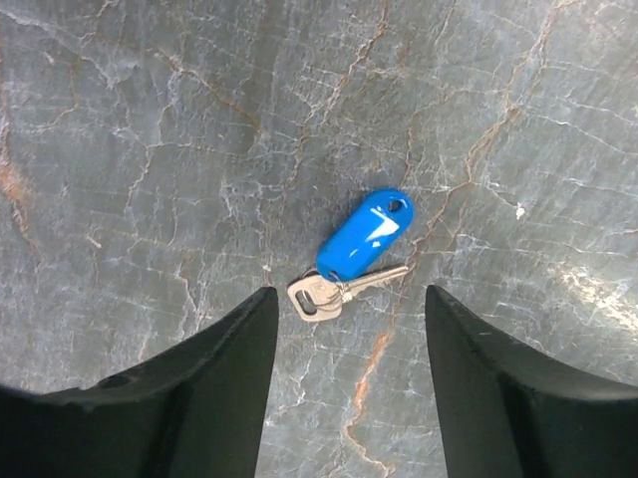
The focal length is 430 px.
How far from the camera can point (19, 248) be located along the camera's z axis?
0.19 m

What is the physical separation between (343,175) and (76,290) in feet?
0.43

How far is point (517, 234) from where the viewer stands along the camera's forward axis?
170 mm

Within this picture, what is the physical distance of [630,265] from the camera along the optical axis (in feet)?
0.57

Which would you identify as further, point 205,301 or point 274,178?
point 205,301

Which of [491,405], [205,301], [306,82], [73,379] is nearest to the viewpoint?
[491,405]

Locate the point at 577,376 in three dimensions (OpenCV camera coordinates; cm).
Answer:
(4.6, 2.5, 7.3)

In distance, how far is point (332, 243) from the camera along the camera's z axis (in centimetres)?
17.4

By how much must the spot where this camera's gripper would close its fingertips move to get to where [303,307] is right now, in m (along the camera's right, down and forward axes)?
(-0.018, 0.012, 0.047)

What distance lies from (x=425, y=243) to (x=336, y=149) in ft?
0.17

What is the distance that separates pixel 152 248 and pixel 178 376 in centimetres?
12.0

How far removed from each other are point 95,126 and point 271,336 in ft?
0.33

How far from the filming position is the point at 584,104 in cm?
14.4

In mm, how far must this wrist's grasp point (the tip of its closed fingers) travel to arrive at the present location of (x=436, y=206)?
51

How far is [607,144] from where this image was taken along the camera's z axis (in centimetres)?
14.9

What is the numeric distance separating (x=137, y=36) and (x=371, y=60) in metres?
0.08

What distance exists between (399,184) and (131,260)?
0.12 meters

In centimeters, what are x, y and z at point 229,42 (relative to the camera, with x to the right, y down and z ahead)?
(-2.9, -6.5, 14.5)

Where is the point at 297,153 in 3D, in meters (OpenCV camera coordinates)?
(-0.008, -0.032, 0.162)

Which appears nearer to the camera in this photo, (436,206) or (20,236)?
(436,206)

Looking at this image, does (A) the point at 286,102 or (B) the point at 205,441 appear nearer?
(B) the point at 205,441

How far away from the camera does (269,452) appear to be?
0.25m

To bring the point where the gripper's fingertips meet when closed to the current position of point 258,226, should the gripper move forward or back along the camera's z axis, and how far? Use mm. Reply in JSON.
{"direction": "forward", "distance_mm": 29}

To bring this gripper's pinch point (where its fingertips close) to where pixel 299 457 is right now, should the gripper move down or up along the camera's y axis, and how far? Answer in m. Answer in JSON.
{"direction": "down", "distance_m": 0.107}

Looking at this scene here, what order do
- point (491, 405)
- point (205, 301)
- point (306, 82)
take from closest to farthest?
1. point (491, 405)
2. point (306, 82)
3. point (205, 301)

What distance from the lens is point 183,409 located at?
69mm

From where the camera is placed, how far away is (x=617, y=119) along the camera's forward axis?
0.14 m
